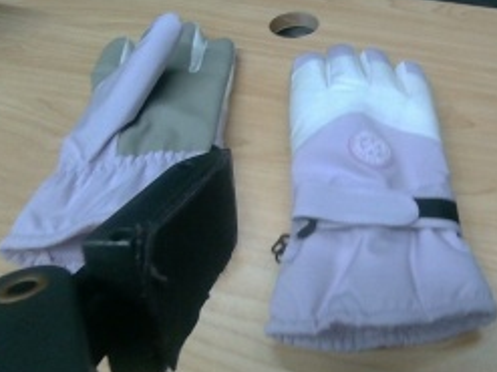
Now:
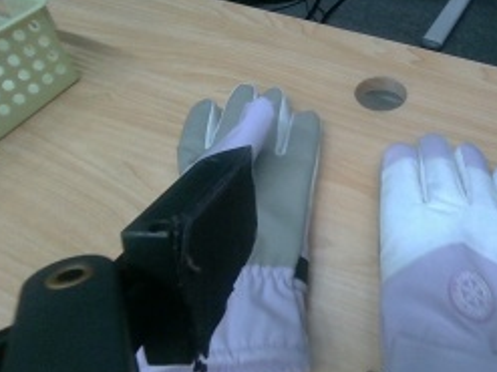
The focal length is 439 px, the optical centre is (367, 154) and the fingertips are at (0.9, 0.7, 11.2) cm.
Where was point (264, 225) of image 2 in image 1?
[177, 122]
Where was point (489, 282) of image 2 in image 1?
[388, 140]
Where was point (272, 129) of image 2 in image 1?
[184, 49]
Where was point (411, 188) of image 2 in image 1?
[316, 78]
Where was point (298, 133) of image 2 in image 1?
[212, 54]
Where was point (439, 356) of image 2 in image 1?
[341, 193]
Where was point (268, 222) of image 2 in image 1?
[181, 118]
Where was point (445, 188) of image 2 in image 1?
[347, 73]
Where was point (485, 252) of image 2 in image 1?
[385, 119]
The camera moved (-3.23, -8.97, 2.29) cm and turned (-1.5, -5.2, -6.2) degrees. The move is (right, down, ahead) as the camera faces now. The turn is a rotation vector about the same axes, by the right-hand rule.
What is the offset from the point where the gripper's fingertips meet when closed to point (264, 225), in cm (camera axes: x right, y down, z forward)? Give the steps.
Same point in image 1: (177, 122)
Lens distortion: small
With the camera's turn undone = (177, 122) rotated by (1.5, 5.2, 6.2) degrees = (227, 94)
Shift in y = 94 − 225 = -131 px
Pixels from centre = 94 − 154 = -60 px
Depth = (focal length × move down − pixels from centre × move ahead) ÷ shift = (439 × (-8.97) − (-60) × 2.29) ÷ (-131) = (-3937.83 − (-137.4)) ÷ (-131) = -3800.43 ÷ (-131) = 29.0 cm
Right of the camera = (x − centre x) × depth ÷ focal length = (264 − 367) × 29.0 ÷ 439 = -6.8 cm
Down from the camera = (y − centre y) × depth ÷ focal length = (225 − 154) × 29.0 ÷ 439 = 4.7 cm
Offset = (right, down, depth) − fingertips = (-6.8, 4.7, 29.0) − (0.9, 0.7, 11.2) = (-7.7, 4.0, 17.8) cm
Would the fingertips close on that exact spot? no
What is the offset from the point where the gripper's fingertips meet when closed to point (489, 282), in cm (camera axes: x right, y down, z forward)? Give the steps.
Same point in image 1: (388, 140)
Lens distortion: small
With the camera's turn undone = (388, 140) rotated by (1.5, 5.2, 6.2) degrees = (430, 133)
Shift in y = 133 − 282 = -149 px
Pixels from centre = 133 − 154 = -21 px
Depth = (focal length × move down − pixels from centre × move ahead) ÷ shift = (439 × (-8.97) − (-21) × 2.29) ÷ (-149) = (-3937.83 − (-48.09)) ÷ (-149) = -3889.74 ÷ (-149) = 26.1 cm
Right of the camera = (x − centre x) × depth ÷ focal length = (489 − 367) × 26.1 ÷ 439 = 7.3 cm
Down from the camera = (y − centre y) × depth ÷ focal length = (282 − 154) × 26.1 ÷ 439 = 7.6 cm
Offset = (right, down, depth) − fingertips = (7.3, 7.6, 26.1) − (0.9, 0.7, 11.2) = (6.4, 6.9, 14.9) cm
Would the fingertips close on that exact spot? no
